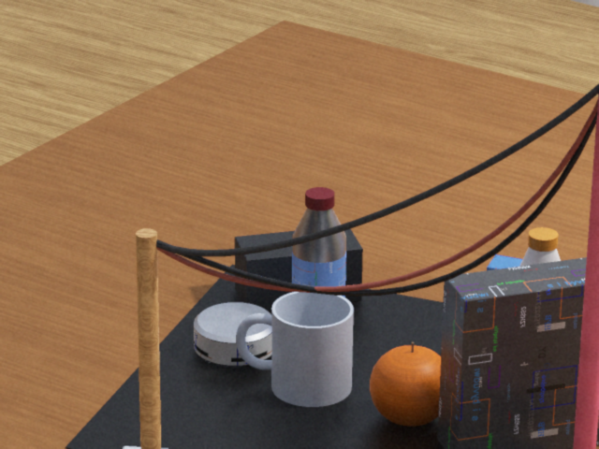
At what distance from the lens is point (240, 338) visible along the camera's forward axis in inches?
90.33

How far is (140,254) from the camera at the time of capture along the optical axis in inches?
80.29

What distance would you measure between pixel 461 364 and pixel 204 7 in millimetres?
3068

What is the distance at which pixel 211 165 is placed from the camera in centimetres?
280.4

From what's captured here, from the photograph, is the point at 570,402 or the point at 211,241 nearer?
the point at 570,402

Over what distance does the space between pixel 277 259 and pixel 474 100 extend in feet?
2.125

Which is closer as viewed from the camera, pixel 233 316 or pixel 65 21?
pixel 233 316

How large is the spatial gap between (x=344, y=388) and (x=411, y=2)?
9.690 ft

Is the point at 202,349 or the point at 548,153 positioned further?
the point at 548,153

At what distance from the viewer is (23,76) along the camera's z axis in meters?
4.738

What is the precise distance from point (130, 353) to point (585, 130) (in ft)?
2.066

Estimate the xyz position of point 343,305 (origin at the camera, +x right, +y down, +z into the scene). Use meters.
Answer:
(0.043, 0.081, 2.297)

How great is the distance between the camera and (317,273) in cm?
235.2

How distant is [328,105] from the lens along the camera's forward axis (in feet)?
9.773

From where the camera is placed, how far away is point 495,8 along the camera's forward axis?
5125 mm

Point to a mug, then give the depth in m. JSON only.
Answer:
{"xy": [306, 348], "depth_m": 2.248}

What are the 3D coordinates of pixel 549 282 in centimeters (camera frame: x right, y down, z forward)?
(23.2, 5.4, 213.4)

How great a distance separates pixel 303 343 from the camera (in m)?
2.247
